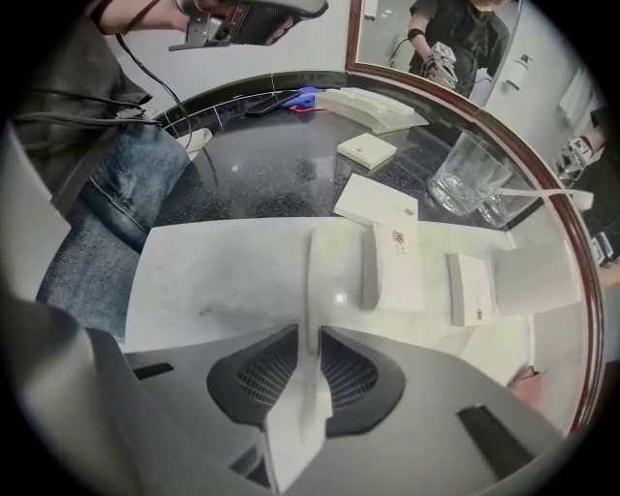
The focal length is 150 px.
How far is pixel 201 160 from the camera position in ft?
0.69

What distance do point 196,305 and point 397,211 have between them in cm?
22.1

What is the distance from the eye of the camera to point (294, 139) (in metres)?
0.22

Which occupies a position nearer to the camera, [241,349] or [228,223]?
[241,349]

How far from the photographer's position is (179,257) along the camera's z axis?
5.26 inches

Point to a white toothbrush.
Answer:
(547, 195)

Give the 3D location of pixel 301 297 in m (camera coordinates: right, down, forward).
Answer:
(-0.009, 0.039, 0.118)

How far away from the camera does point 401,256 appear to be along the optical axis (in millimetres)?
98

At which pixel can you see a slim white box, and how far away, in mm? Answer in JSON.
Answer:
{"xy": [315, 272], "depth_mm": 126}

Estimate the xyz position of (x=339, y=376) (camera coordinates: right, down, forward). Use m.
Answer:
(0.018, 0.084, 0.080)

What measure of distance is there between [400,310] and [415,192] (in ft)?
0.54

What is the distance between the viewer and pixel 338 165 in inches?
7.28

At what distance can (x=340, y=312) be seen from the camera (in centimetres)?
11.2

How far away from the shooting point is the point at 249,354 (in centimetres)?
6.1

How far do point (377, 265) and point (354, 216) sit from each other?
6.1cm

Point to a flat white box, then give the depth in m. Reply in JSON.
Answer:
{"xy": [397, 247], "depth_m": 0.101}

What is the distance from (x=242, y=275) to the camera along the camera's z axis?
12.6 cm

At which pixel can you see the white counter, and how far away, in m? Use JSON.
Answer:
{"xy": [224, 282], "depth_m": 0.123}

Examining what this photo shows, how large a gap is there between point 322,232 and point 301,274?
45mm

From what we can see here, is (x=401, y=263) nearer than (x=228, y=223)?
Yes

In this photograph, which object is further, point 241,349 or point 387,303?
point 387,303
